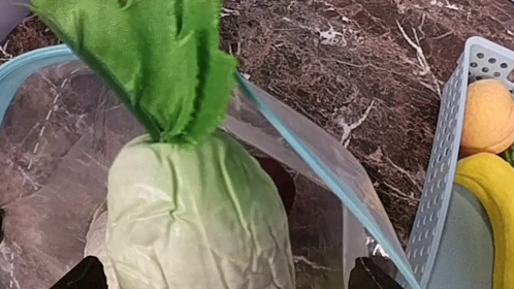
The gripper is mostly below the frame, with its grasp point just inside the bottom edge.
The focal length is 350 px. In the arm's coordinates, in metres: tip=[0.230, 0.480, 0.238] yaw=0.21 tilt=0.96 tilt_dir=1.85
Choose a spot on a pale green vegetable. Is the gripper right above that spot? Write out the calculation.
Pale green vegetable: at (195, 243)
Going straight down, the gripper lands at: (228, 279)
Gap right in the picture ≈ -0.005 m
Gap up in the picture ≈ 0.007 m
Picture right, in the arm's axes = (cos(yaw), sin(yaw)) = (cos(0.21), sin(0.21)) = (0.978, 0.208)
Picture up, in the arm's axes = (-sin(yaw), cos(yaw)) = (-0.208, 0.978)
Move = gap right × picture right + gap up × picture up = -0.005 × (0.978, 0.208) + 0.007 × (-0.208, 0.978) = (-0.006, 0.006) m
Target = tip + move = (0.230, 0.480) + (-0.006, 0.006) = (0.224, 0.486) m
Distance to move = √((-0.006)² + 0.006²) = 0.008 m
Lined up (within 0.02 m)? 0.008 < 0.02, so yes
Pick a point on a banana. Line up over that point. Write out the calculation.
Banana: at (500, 218)
Going straight down, the gripper lands at: (228, 279)
Gap right in the picture ≈ 0.227 m
Gap up in the picture ≈ 0.023 m
Picture right, in the arm's axes = (cos(yaw), sin(yaw)) = (cos(0.21), sin(0.21)) = (0.978, 0.208)
Picture up, in the arm's axes = (-sin(yaw), cos(yaw)) = (-0.208, 0.978)
Move = gap right × picture right + gap up × picture up = 0.227 × (0.978, 0.208) + 0.023 × (-0.208, 0.978) = (0.217, 0.070) m
Target = tip + move = (0.230, 0.480) + (0.217, 0.070) = (0.447, 0.550) m
Distance to move = √(0.217² + 0.070²) = 0.228 m
Already lined up (within 0.02 m)? 0.228 ≥ 0.02, so no
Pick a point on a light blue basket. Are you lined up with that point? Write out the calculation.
Light blue basket: at (443, 151)
Going straight down, the gripper lands at: (228, 279)
Gap right in the picture ≈ 0.175 m
Gap up in the picture ≈ 0.093 m
Picture right, in the arm's axes = (cos(yaw), sin(yaw)) = (cos(0.21), sin(0.21)) = (0.978, 0.208)
Picture up, in the arm's axes = (-sin(yaw), cos(yaw)) = (-0.208, 0.978)
Move = gap right × picture right + gap up × picture up = 0.175 × (0.978, 0.208) + 0.093 × (-0.208, 0.978) = (0.152, 0.127) m
Target = tip + move = (0.230, 0.480) + (0.152, 0.127) = (0.382, 0.607) m
Distance to move = √(0.152² + 0.127²) = 0.198 m
Lined up (within 0.02 m)? 0.198 ≥ 0.02, so no
